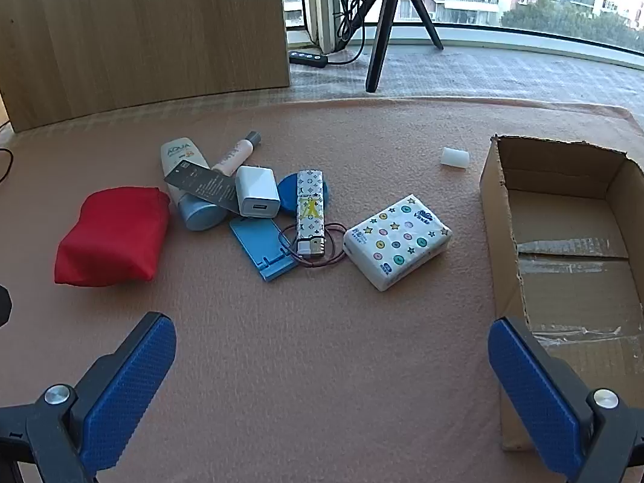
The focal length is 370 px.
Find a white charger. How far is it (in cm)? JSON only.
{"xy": [257, 200], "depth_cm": 32.6}
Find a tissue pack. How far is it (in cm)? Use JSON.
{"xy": [400, 239], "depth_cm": 29.2}
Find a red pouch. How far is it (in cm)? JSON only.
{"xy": [111, 239], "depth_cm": 28.1}
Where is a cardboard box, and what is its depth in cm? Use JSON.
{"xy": [504, 212], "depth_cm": 26.3}
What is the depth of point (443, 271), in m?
0.302
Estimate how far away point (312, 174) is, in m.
0.344
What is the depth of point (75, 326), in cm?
27.4
